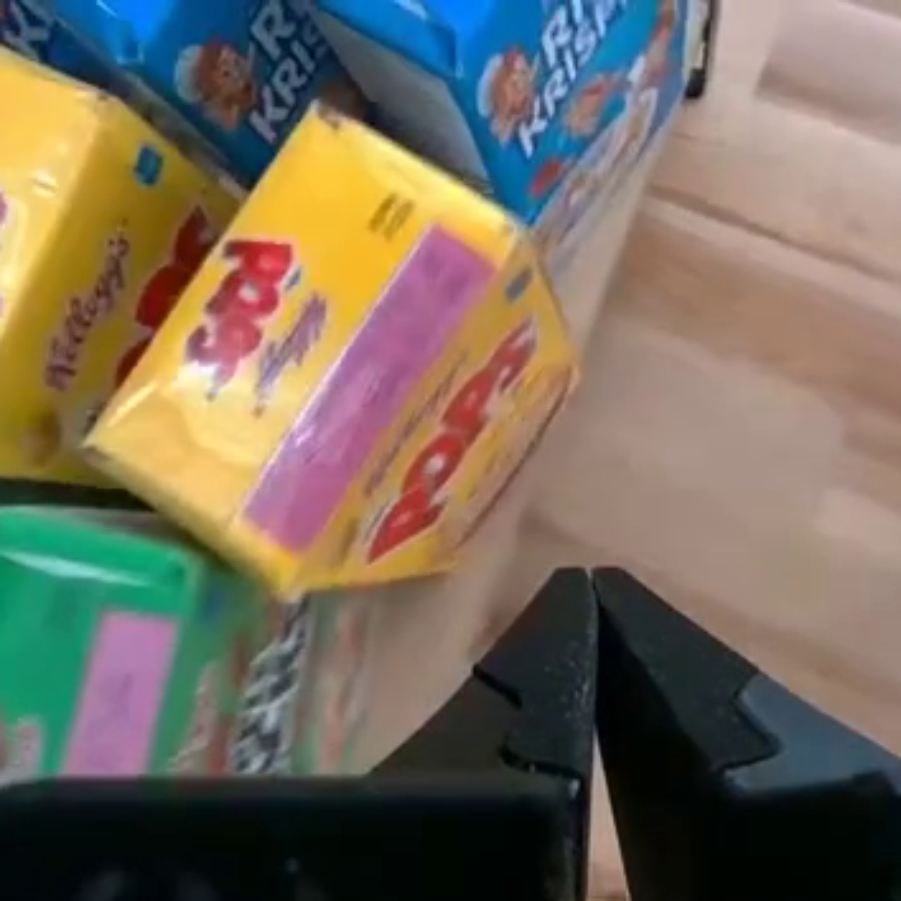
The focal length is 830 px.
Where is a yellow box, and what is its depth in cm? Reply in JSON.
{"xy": [342, 393], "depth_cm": 12.9}
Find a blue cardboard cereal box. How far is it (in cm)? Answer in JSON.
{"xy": [225, 64], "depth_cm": 15.7}
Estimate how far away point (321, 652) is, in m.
0.200
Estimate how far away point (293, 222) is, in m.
0.131
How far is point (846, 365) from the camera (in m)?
0.281
